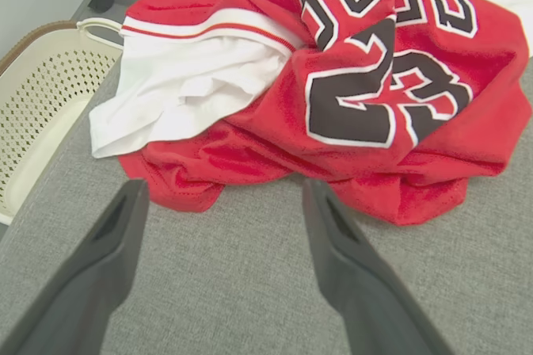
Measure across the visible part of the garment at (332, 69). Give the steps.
Actual span ≈ 24.8 cm
Endpoints: (123, 56), (518, 82)
Span in the image = √((518 − 123)² + (82 − 56)²) = 396 px
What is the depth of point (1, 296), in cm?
22.8
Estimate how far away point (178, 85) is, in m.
0.233
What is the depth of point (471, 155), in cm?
19.6
